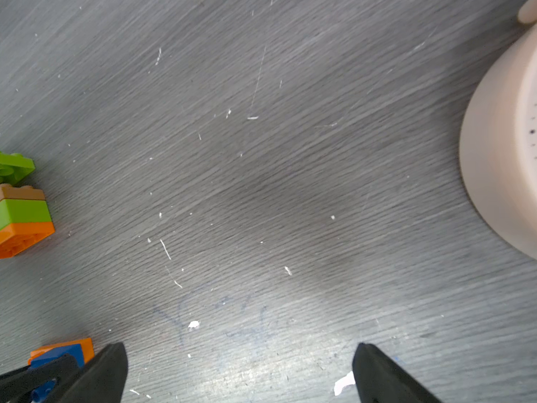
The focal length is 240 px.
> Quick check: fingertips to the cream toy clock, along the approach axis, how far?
3.8cm or so.
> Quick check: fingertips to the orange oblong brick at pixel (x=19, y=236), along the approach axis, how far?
10.4cm or so.
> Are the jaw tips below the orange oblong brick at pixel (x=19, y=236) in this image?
Yes.
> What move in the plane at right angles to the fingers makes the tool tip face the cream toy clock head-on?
The offset is 11.2cm to the right and 7.3cm up.
